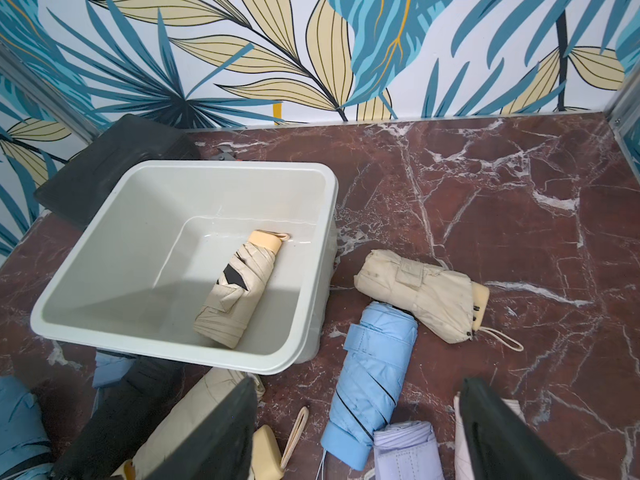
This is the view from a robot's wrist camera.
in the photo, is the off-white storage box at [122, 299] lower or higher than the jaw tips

higher

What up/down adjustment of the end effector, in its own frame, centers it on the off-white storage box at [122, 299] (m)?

down: 0.136m

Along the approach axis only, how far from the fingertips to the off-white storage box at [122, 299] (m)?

approximately 0.214m

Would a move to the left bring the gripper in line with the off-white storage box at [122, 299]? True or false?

true

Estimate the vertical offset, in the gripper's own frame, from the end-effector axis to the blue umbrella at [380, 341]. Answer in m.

down: 0.158m

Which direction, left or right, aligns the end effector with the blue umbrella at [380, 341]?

right

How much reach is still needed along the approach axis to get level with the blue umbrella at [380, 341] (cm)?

approximately 17.2cm

